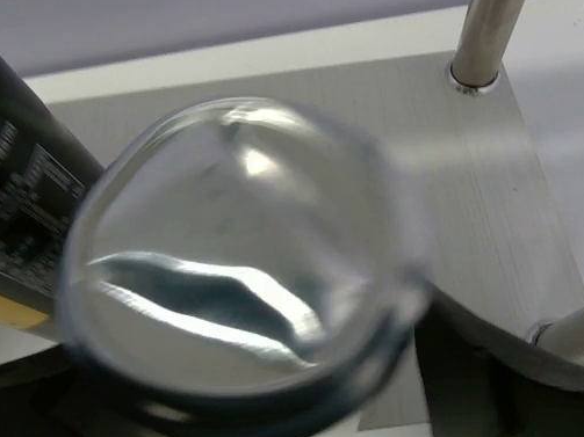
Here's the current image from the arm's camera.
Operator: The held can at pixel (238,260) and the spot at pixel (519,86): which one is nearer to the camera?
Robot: The held can at pixel (238,260)
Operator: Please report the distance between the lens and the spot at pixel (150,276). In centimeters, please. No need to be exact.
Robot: Roughly 10 centimeters
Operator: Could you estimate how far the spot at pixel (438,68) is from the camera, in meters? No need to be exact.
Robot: Roughly 0.26 meters
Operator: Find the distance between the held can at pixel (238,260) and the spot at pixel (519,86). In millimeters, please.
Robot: Roughly 306 millimeters
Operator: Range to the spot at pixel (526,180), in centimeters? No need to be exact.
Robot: Roughly 23 centimeters
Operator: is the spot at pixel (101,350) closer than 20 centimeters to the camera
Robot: Yes
